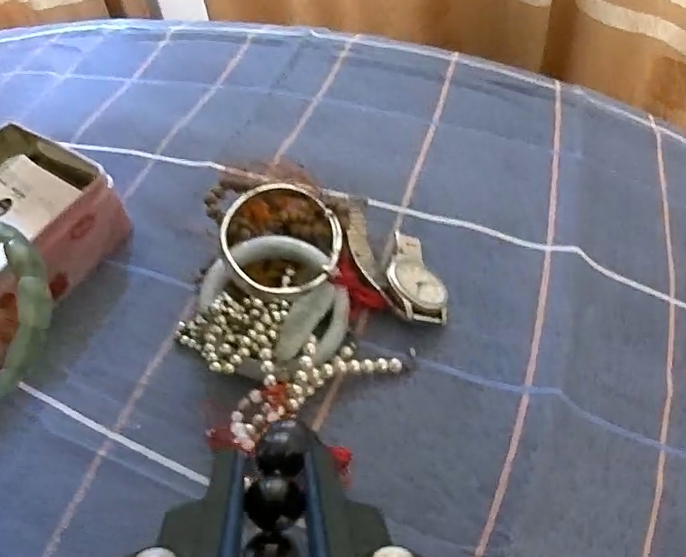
Is the tin near (x=82, y=225) located more distant from the camera compared to the spot at (x=67, y=457)?
1) Yes 2) No
1) Yes

I need the actual distance from the blue checked cloth near (x=658, y=433) to the spot at (x=67, y=457), not the on-screen one.
1) 154.9 cm 2) 51.6 cm 3) 29.8 cm 4) 89.4 cm
3) 29.8 cm

What's the z-distance of the blue checked cloth near (x=658, y=433) from the camera?
1) 35.7 cm 2) 58.8 cm 3) 21.6 cm 4) 13.1 cm
3) 21.6 cm

